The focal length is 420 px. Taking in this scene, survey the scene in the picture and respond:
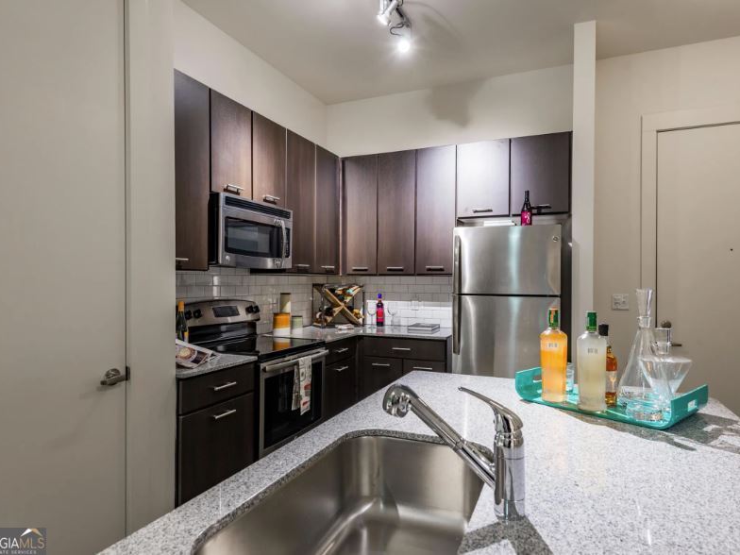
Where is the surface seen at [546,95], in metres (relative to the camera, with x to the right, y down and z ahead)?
(1.36, -1.40, 3.20)

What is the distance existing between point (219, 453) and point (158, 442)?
37 centimetres

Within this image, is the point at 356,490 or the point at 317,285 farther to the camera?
the point at 317,285

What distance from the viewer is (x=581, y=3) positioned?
2.39 meters

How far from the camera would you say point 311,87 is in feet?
11.9

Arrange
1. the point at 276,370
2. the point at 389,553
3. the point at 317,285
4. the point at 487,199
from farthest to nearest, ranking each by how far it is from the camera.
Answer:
the point at 317,285 → the point at 487,199 → the point at 276,370 → the point at 389,553

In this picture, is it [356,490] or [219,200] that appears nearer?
[356,490]

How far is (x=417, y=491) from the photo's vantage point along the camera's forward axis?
109 cm

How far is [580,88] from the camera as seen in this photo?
8.63 feet

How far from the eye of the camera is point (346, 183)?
3646 millimetres

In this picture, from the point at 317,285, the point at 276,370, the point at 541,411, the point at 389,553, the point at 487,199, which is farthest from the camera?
the point at 317,285

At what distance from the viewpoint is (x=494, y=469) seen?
765 mm

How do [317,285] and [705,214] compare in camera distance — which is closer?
[705,214]

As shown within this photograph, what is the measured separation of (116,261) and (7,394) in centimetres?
53

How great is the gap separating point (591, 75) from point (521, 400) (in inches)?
88.1

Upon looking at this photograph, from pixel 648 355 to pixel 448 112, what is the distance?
2898 millimetres

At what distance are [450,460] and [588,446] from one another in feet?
1.11

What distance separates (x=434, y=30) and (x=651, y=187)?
1812 mm

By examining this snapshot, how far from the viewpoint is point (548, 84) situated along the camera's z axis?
3.20 m

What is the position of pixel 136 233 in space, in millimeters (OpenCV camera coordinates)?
(-891, -168, 1660)

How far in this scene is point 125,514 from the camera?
1619 millimetres

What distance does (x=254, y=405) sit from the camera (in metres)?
2.26

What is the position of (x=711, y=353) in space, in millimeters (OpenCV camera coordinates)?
(2268, 505, 2725)
